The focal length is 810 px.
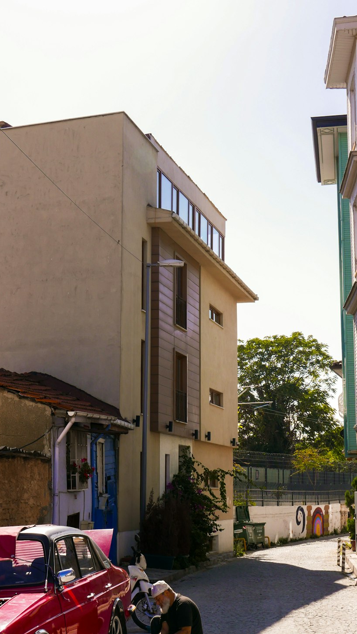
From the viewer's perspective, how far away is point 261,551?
33.4m

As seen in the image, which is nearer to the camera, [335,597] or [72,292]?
[335,597]

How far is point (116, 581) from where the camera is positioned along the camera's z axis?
29.4 feet

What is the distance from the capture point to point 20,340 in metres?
22.8

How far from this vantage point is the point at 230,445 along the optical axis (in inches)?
1308

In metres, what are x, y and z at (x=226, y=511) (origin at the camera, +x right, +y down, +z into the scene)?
(1.59, 6.45, 26.81)

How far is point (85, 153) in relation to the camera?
2300cm

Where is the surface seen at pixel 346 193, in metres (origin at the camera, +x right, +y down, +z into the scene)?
(4.79, -3.53, 23.25)

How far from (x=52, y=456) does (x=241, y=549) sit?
57.5 ft

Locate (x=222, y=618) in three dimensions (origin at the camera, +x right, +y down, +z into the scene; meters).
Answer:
(0.69, 4.74, 12.68)

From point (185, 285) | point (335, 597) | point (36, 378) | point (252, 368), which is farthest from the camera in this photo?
point (252, 368)

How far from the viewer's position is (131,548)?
20926mm

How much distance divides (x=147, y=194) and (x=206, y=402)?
8676mm

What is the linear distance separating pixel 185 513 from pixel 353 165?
1040cm

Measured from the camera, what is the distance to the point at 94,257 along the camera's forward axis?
22294 millimetres

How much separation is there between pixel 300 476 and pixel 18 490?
32.1 m

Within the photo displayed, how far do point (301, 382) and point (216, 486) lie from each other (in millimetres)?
31668

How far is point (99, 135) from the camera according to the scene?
23.0m

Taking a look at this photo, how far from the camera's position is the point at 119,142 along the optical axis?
74.4 ft

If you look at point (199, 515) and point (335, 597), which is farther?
point (199, 515)

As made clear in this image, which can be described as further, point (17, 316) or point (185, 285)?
point (185, 285)

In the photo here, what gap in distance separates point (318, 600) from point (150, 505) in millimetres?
7611

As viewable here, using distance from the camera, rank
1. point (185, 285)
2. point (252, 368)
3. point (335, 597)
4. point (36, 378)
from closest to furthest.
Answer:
point (335, 597), point (36, 378), point (185, 285), point (252, 368)
